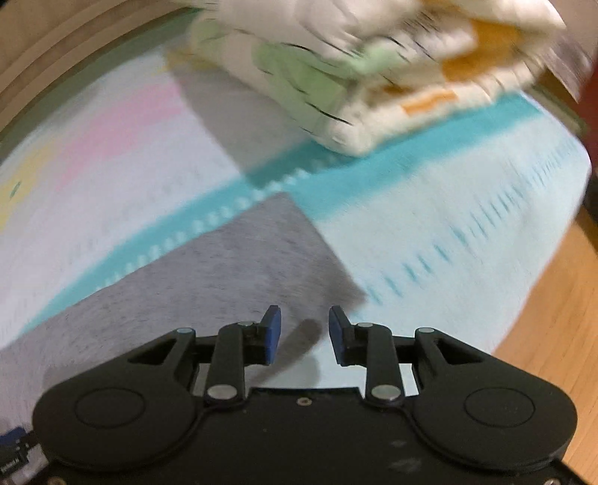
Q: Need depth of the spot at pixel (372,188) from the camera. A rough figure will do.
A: 12 inches
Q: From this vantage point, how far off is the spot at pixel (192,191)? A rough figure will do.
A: 11 inches
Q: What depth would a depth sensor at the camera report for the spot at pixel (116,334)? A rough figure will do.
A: 8 inches
